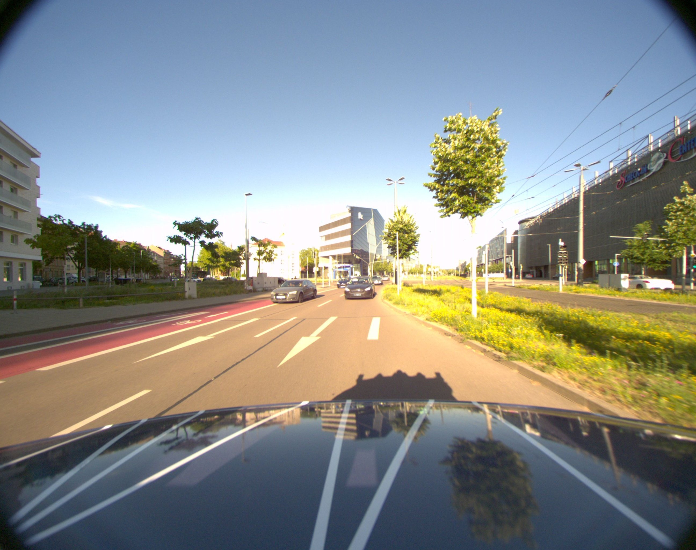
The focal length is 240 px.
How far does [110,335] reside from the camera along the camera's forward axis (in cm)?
773

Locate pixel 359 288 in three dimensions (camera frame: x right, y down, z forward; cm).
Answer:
(65, 72, 1591)

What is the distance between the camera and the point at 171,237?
1876 centimetres

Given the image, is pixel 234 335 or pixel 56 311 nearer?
pixel 234 335

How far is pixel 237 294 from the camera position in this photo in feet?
66.8

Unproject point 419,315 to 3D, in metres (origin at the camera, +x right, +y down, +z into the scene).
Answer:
(2.52, 1.37, 8.76)

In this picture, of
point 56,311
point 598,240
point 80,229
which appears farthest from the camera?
point 598,240

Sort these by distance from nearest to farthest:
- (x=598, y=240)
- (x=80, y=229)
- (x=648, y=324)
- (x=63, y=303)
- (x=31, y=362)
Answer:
(x=31, y=362), (x=648, y=324), (x=63, y=303), (x=80, y=229), (x=598, y=240)

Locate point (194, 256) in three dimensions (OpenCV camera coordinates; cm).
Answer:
(-1200, -164, 1888)

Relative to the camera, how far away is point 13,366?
508 centimetres

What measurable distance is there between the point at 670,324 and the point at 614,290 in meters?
13.7

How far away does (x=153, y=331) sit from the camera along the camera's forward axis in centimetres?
817

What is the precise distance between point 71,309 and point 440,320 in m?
17.0

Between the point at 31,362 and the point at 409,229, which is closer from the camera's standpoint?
the point at 31,362

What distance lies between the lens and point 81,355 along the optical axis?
5.73m

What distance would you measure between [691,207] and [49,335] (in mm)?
30935

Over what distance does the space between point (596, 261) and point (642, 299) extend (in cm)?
5954

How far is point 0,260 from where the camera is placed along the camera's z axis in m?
26.8

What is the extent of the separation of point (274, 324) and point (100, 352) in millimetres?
4362

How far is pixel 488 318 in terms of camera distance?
290 inches

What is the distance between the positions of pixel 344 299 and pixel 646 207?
5952 centimetres

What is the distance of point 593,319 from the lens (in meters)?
8.21
